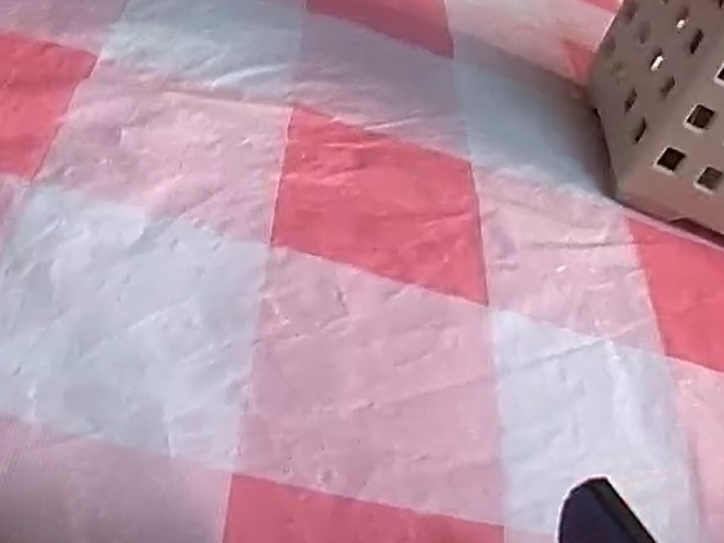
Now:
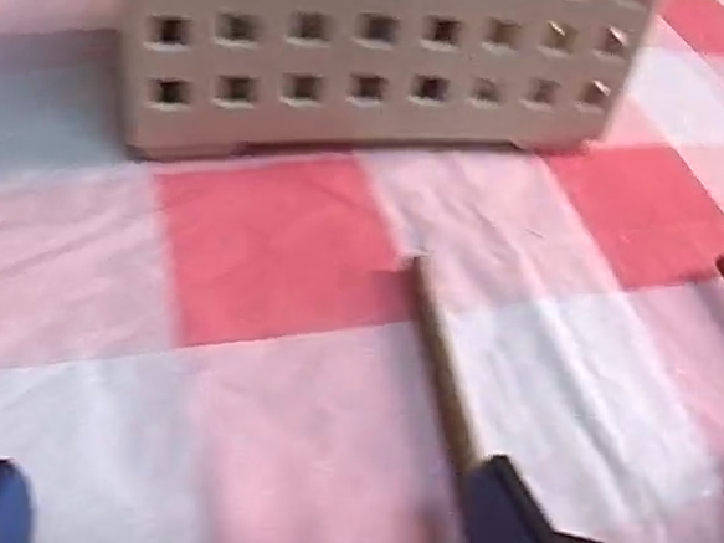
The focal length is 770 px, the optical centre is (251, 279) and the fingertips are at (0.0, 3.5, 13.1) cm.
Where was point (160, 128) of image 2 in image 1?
[648, 182]
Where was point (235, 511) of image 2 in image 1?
[708, 484]
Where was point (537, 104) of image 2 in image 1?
out of view
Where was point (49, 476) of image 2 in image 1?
[594, 421]
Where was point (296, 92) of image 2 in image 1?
out of view
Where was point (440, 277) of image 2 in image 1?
out of view
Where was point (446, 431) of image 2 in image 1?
out of view
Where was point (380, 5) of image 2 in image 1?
out of view
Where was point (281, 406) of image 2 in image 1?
out of view
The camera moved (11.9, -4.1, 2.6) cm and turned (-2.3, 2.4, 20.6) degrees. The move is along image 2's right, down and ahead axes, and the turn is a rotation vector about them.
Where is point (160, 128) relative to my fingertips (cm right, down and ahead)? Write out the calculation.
In image 1: (648, 182)
Lens distortion: too large to triangulate
Depth by eye ≈ 19.5 cm
Right of the camera = (x - centre x) · depth / focal length = (160 - 251) · 19.5 / 770 = -2.3 cm
Down from the camera = (y - centre y) · depth / focal length = (128 - 279) · 19.5 / 770 = -3.8 cm
From the fingertips = (right, down, depth) - fingertips = (-2.3, -3.8, 19.5) - (0.0, 3.5, 13.1) = (-2.3, -7.3, 6.4) cm
Is that point where the fingertips would close? no
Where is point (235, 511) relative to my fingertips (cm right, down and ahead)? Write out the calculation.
In image 1: (708, 484)
Lens distortion: too large to triangulate
Depth by eye ≈ 14.0 cm
Right of the camera ≈ -0.3 cm
Down from the camera ≈ 4.4 cm
From the fingertips = (right, down, depth) - fingertips = (-0.3, 4.4, 14.0) - (0.0, 3.5, 13.1) = (-0.3, 0.9, 0.9) cm
Is that point where the fingertips would close? maybe
